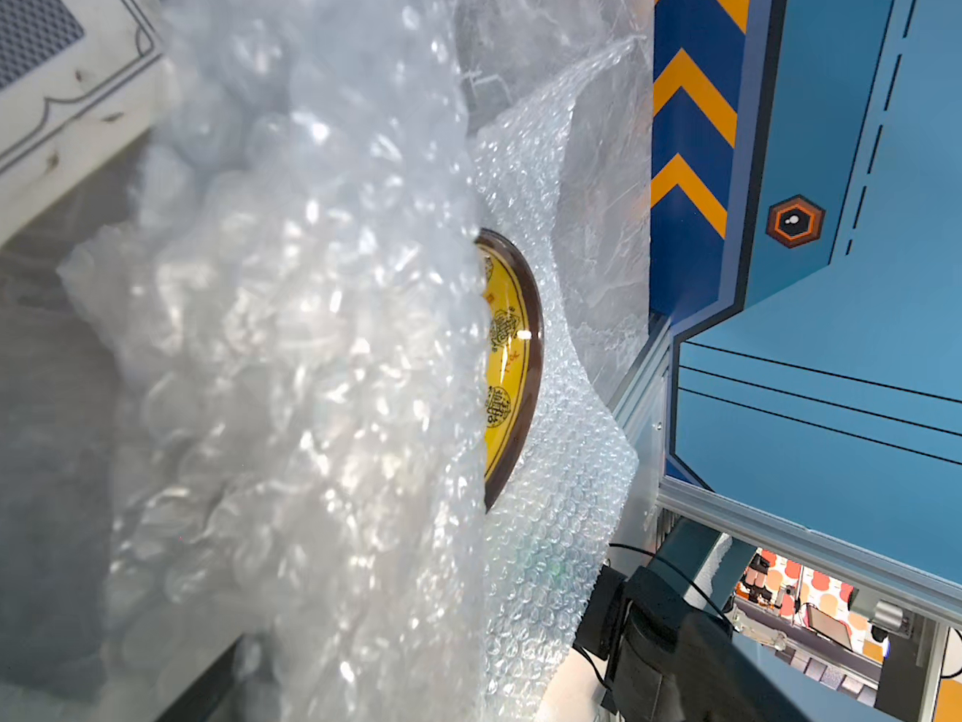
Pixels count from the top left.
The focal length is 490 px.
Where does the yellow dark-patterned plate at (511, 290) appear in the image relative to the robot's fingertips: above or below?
above
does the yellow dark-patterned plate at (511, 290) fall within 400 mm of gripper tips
yes
